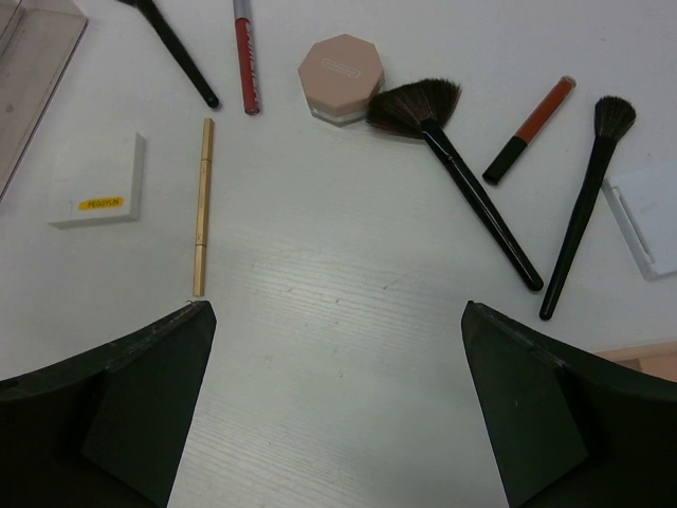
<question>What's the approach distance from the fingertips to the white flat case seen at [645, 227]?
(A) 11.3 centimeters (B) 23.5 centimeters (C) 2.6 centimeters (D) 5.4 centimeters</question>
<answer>A</answer>
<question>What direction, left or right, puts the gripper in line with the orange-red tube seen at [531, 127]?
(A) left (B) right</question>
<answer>B</answer>
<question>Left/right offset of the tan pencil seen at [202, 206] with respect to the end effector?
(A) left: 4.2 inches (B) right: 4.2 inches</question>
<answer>A</answer>
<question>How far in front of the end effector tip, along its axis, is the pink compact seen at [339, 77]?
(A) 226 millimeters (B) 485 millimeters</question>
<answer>A</answer>
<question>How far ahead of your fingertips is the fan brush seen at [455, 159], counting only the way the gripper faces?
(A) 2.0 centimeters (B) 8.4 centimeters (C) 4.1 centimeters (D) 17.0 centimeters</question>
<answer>D</answer>
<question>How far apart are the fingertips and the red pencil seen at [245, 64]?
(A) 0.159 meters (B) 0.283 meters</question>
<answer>B</answer>
